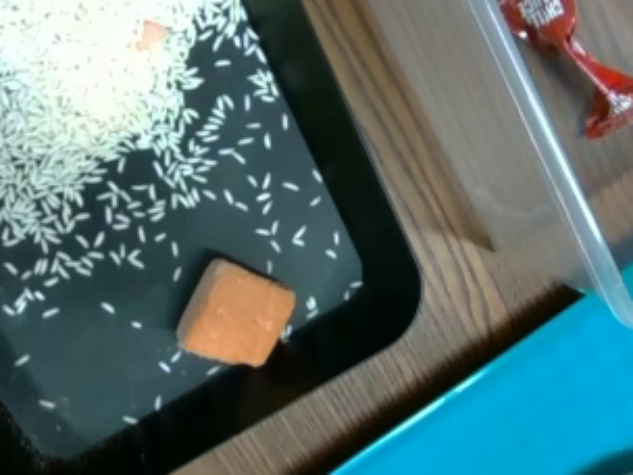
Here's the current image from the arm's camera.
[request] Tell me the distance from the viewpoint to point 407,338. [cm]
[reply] roughly 32.4 cm
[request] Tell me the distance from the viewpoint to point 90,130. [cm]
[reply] roughly 26.5 cm
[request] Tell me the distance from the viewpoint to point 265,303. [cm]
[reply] roughly 27.4 cm
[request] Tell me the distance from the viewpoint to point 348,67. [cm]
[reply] roughly 29.7 cm
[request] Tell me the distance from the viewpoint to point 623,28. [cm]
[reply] roughly 33.3 cm
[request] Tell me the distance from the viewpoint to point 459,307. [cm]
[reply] roughly 32.9 cm
